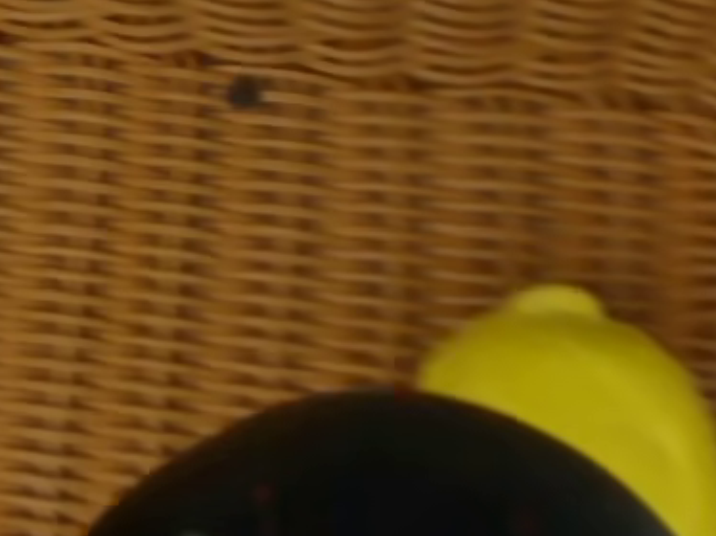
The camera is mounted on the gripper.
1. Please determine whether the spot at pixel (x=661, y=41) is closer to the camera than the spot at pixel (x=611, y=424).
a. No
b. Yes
a. No
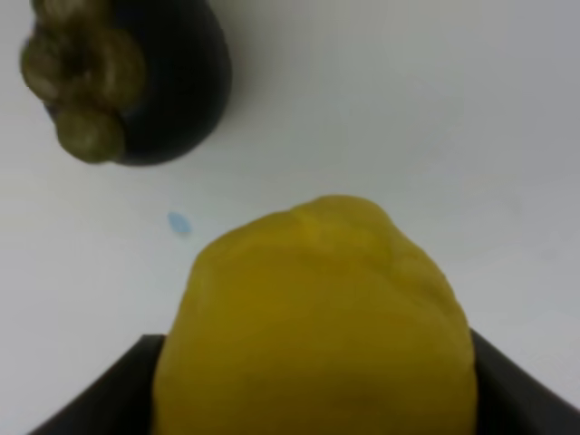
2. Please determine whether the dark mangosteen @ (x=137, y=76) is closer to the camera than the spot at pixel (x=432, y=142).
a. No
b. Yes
b. Yes
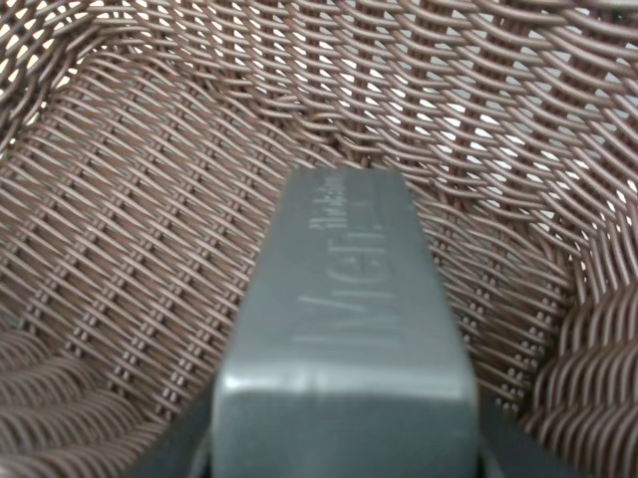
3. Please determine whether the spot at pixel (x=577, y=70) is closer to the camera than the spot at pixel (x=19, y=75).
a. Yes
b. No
a. Yes
